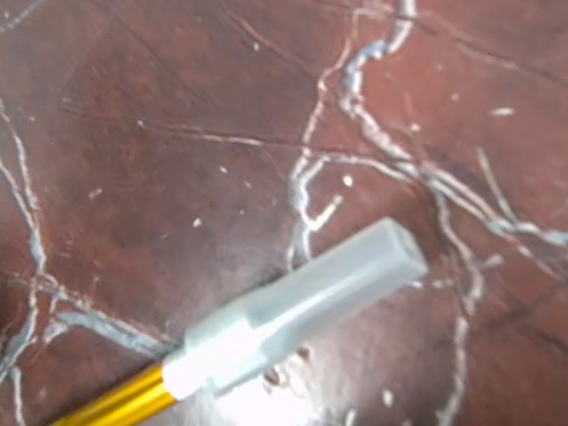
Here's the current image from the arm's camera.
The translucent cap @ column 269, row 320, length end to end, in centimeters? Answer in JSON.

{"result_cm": 5.0}

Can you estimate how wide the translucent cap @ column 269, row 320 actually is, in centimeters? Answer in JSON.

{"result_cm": 1.1}

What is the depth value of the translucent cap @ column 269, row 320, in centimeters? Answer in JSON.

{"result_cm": 9.3}

